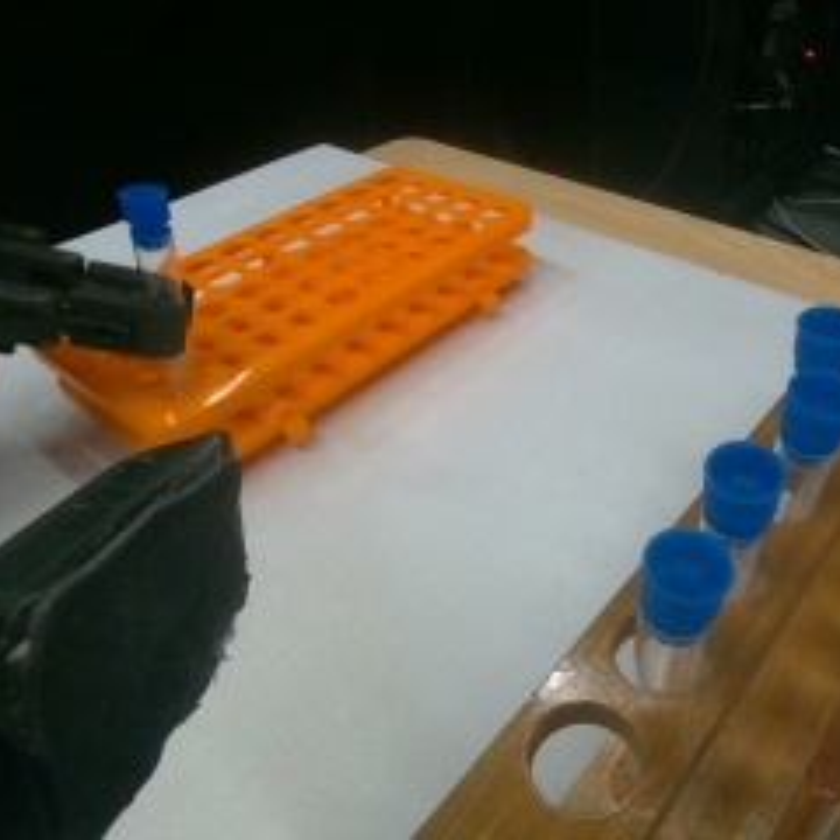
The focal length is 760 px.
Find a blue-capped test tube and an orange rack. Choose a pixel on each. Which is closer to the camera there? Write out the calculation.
Blue-capped test tube: pixel (687, 572), depth ≈ 14.1 cm
Orange rack: pixel (348, 278), depth ≈ 38.2 cm
Comparison: 14.1 < 38.2
Closer to the camera: blue-capped test tube
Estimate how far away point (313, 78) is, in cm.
133.2
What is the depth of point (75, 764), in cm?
6.0
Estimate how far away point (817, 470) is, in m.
0.18
